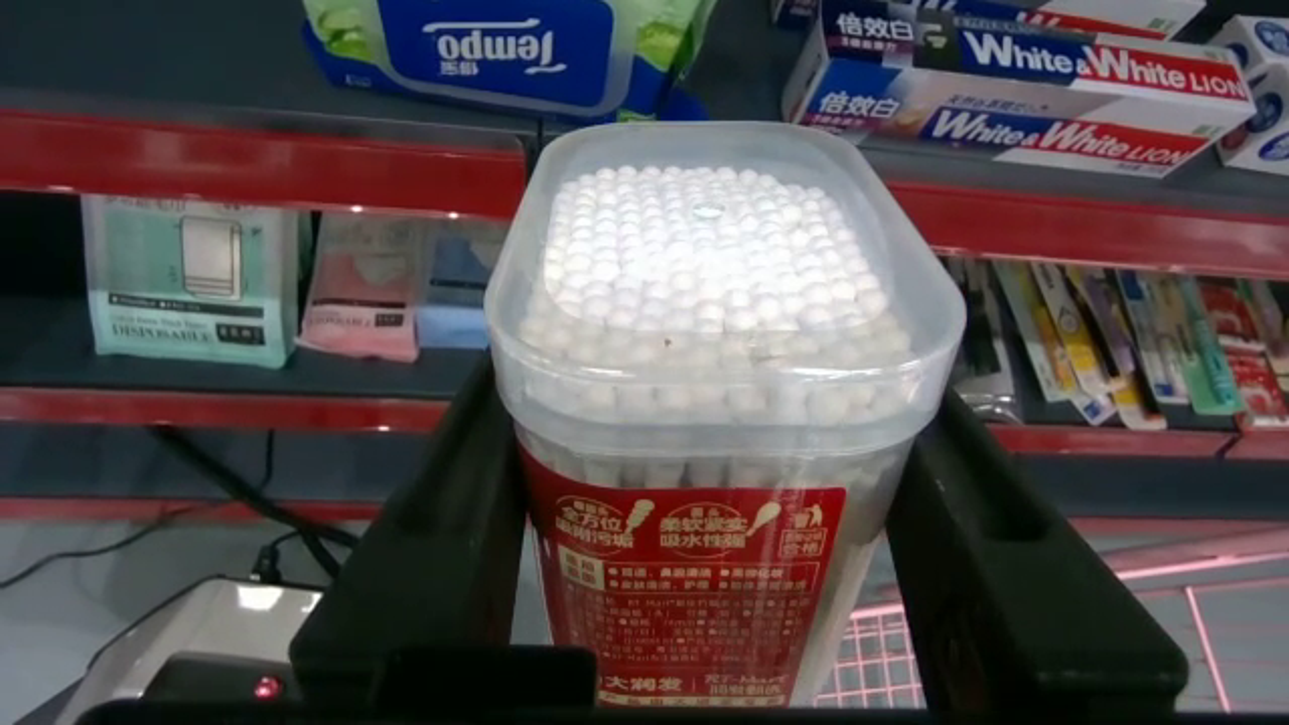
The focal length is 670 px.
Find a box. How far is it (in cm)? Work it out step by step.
Pixel: (1018, 91)
Opposite edges: (798, 62), (1241, 122)
Apparent size = √((1241 − 798)² + (122 − 62)²) = 447 px
Actual size ≈ 23.3 cm
Depth = focal length × actual size ÷ apparent size = 670 × 23.3 ÷ 447 = 34.9 cm
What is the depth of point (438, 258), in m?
0.72
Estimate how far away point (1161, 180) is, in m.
0.38
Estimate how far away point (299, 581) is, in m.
1.07
